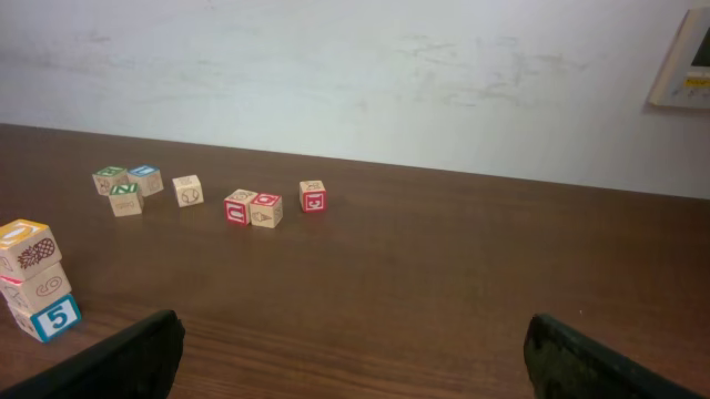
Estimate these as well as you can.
<question>When you look at this picture and think about how far things are from the camera, which would you say is nearer, the point at 273,229 or the point at 430,378? Answer in JSON.</question>
<answer>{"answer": "point at 430,378"}</answer>
<question>What's the front-to-back distance from the point at 34,334 to the point at 466,166, relative to the camera in m? A rough figure will do. Answer in JSON.</question>
<answer>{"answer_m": 0.33}</answer>
<question>What's the spatial distance between the point at 466,166 and the point at 474,354 in m? A rough figure will do. Answer in JSON.</question>
<answer>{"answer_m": 0.38}</answer>
<question>Please tell me the depth of the point at 489,246 as seen from the camera. (in m) A rough figure will do. Answer in JSON.</question>
<answer>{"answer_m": 0.43}</answer>
<question>Distance of the point at 456,319 from the lens in m? A rough figure will do. Answer in JSON.</question>
<answer>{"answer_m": 0.33}</answer>
<question>At what distance from the camera does the point at 474,354 appear in m? A rough figure will do. Answer in JSON.</question>
<answer>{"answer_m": 0.29}</answer>
